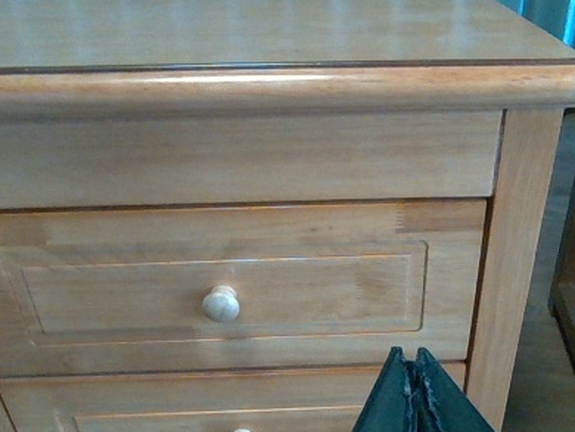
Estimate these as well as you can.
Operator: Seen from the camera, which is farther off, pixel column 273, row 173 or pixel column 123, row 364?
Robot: pixel column 123, row 364
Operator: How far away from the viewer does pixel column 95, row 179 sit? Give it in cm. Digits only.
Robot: 38.9
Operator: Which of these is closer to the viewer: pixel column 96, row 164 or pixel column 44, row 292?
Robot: pixel column 96, row 164
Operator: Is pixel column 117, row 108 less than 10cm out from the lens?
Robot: no
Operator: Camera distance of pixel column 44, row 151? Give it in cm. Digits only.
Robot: 37.8
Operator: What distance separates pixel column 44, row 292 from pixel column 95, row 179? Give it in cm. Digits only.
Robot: 11.1
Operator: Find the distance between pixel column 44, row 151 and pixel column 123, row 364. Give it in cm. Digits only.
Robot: 18.8
